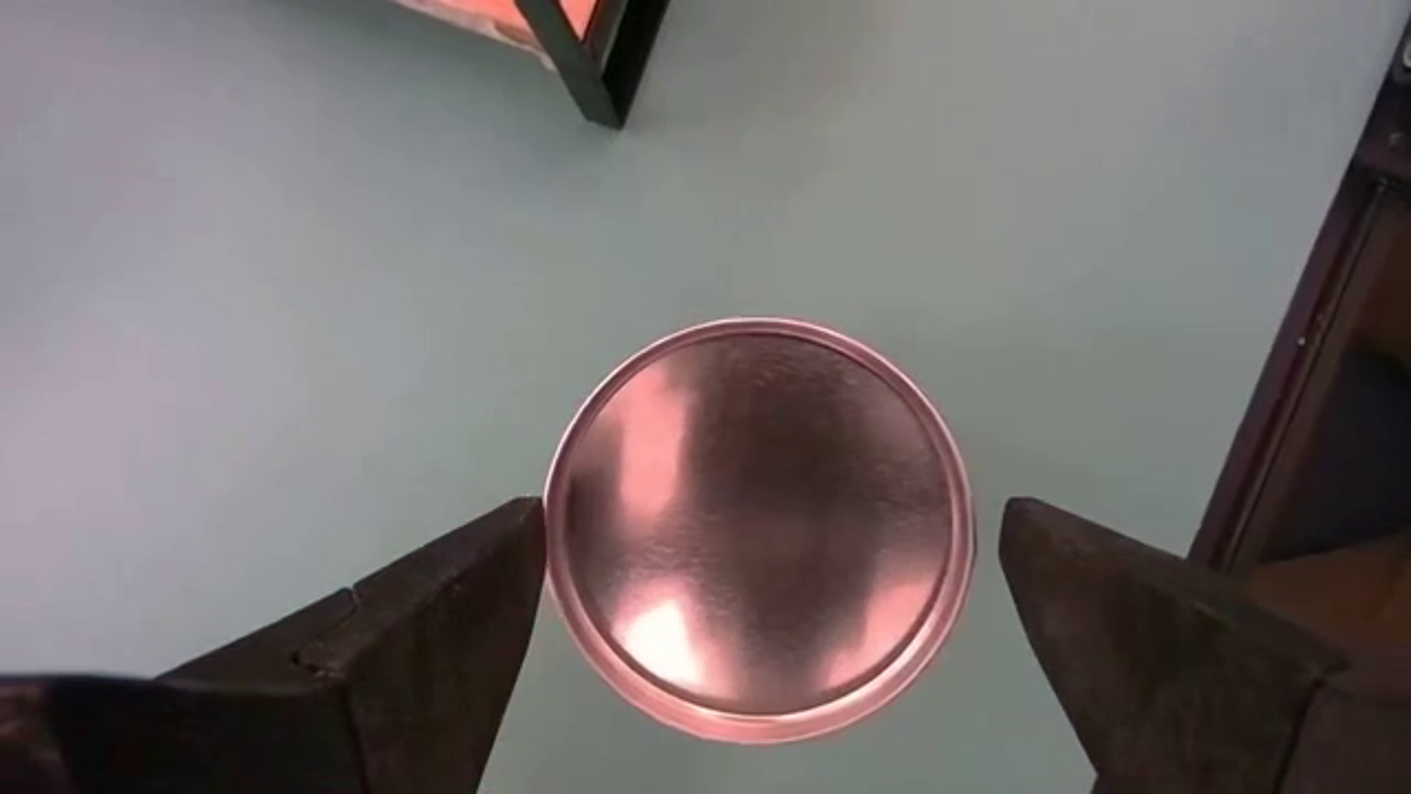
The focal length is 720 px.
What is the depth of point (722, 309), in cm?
20.5
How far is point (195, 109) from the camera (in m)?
0.206
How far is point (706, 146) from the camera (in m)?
0.203
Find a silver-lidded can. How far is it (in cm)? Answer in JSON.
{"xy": [759, 517], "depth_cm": 10.3}
